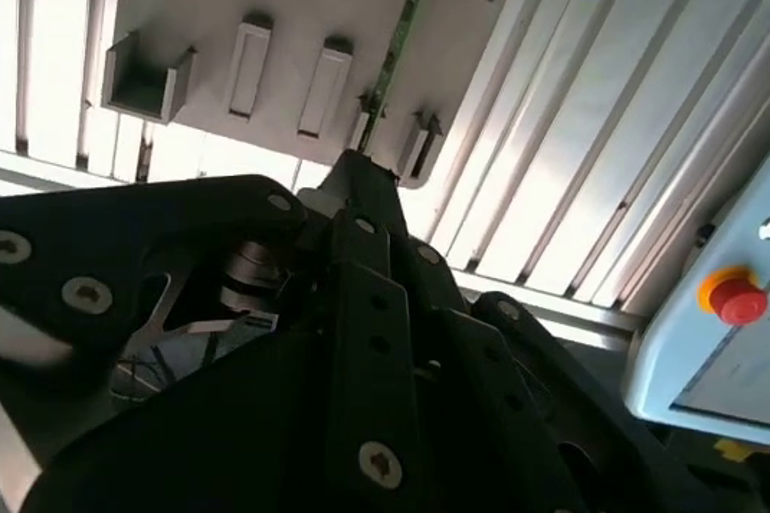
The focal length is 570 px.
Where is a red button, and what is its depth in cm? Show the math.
Location: (736, 300)
Opposite edges: (721, 284), (756, 319)
Apparent span = sqrt((756 - 721)**2 + (319 - 284)**2) = 49 px
Real span ~ 2.9 cm
Distance from the camera = focal length * real span / apparent span = 570 * 2.9 / 49 = 33.7 cm
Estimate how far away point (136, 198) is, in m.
0.097
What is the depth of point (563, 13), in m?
0.322
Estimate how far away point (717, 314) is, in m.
0.356
